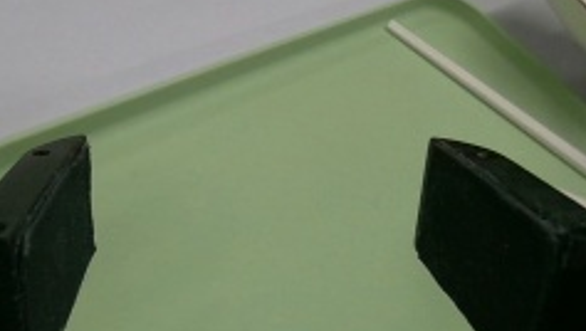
Depth of the surface at <63, 240> from the viewer? In centimeters, please.
Answer: 8.3
what depth is the surface at <335, 255> at
In centimeters, please.
Answer: 23.4
what depth is the surface at <406, 144> at
In centimeters, please.
Answer: 30.0
